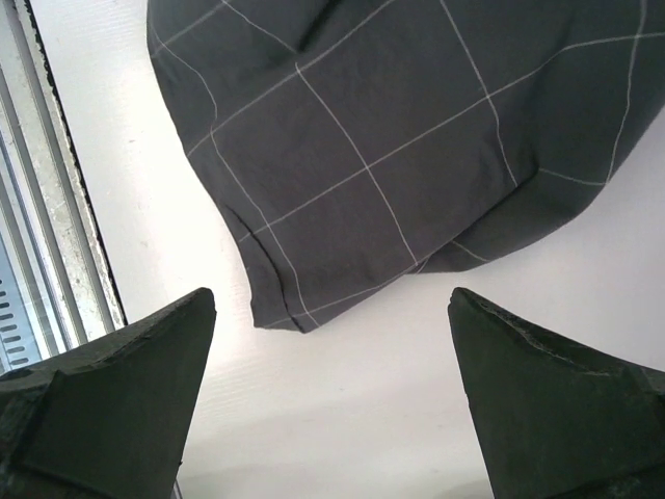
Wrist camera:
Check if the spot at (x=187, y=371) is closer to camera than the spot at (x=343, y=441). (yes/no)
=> Yes
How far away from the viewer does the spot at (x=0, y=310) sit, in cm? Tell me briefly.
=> It's roughly 38 centimetres from the lens.
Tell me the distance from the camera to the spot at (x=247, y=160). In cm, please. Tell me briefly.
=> That's 35 centimetres.
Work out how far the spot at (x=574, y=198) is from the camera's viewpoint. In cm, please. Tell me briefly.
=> 30 centimetres.
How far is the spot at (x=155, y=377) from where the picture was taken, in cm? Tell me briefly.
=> Depth: 10 centimetres.
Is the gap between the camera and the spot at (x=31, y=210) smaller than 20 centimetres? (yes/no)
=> No
